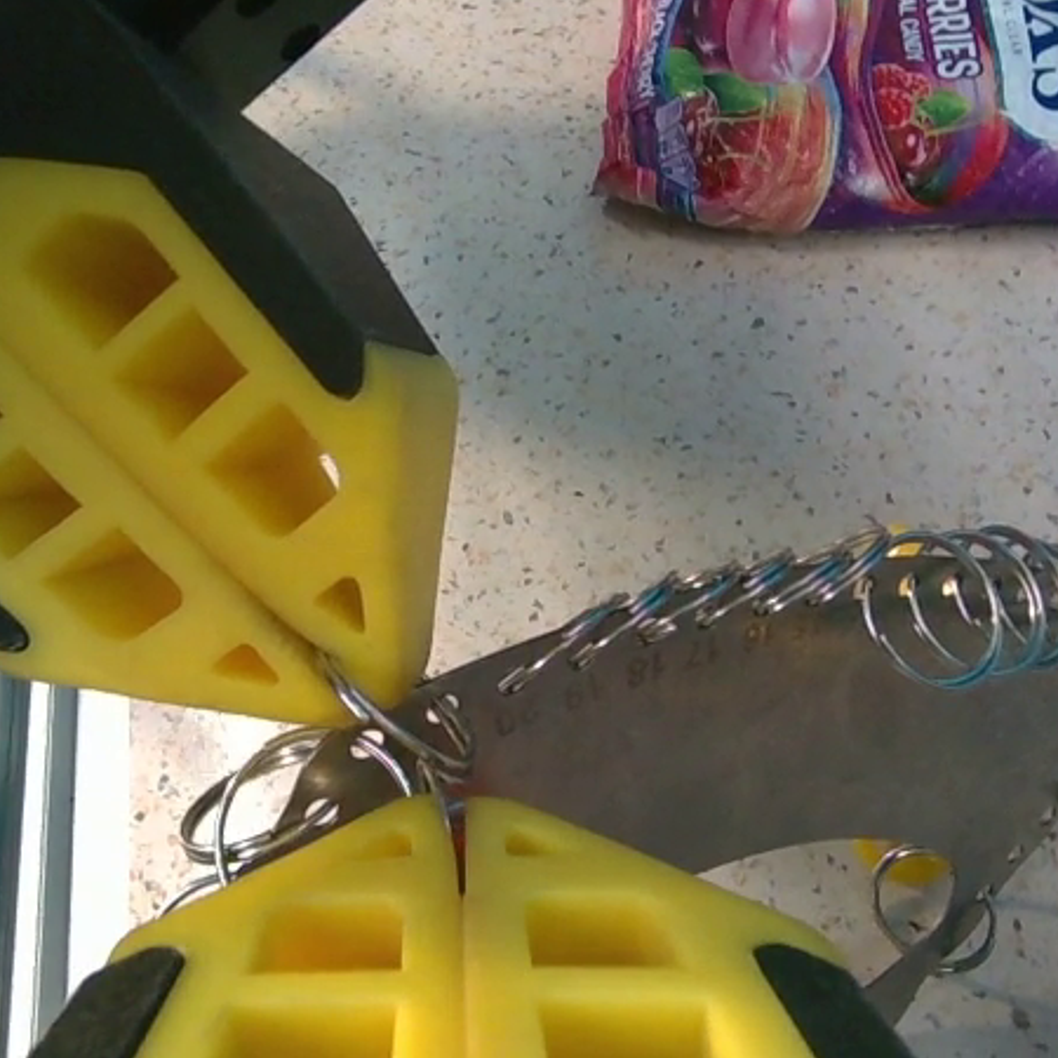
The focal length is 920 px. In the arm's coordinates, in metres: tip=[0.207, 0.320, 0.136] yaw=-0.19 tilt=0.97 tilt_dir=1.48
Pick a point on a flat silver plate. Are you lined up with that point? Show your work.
Flat silver plate: pixel (802, 734)
Where the gripper would land if lowered vertically: (545, 933)
Gap right in the image: about 0.045 m
Gap up in the image: about 0.021 m
Image right, in the arm's axes = (cos(yaw), sin(yaw)) = (cos(-0.19), sin(-0.19)) = (0.982, -0.189)
Image up, in the arm's axes = (-sin(yaw), cos(yaw)) = (0.189, 0.982)
Move = gap right * image right + gap up * image up = 0.045 * (0.982, -0.189) + 0.021 * (0.189, 0.982) = (0.048, 0.012) m
Goal = tip + move = (0.207, 0.320) + (0.048, 0.012) = (0.255, 0.332) m
Distance to move = sqrt(0.048^2 + 0.012^2) = 0.049 m
Lined up (within 0.02 m)? 0.049 >= 0.02, so no
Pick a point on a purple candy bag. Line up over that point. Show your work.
Purple candy bag: pixel (896, 74)
Where the gripper would land if lowered vertically: (545, 933)
Gap right in the image: about 0.114 m
Gap up in the image: about 0.216 m
Image right, in the arm's axes = (cos(yaw), sin(yaw)) = (cos(-0.19), sin(-0.19)) = (0.982, -0.189)
Image up, in the arm's axes = (-sin(yaw), cos(yaw)) = (0.189, 0.982)
Move = gap right * image right + gap up * image up = 0.114 * (0.982, -0.189) + 0.216 * (0.189, 0.982) = (0.153, 0.191) m
Goal = tip + move = (0.207, 0.320) + (0.153, 0.191) = (0.360, 0.511) m
Distance to move = sqrt(0.153^2 + 0.191^2) = 0.245 m
Already lined up (within 0.02 m)? 0.245 >= 0.02, so no
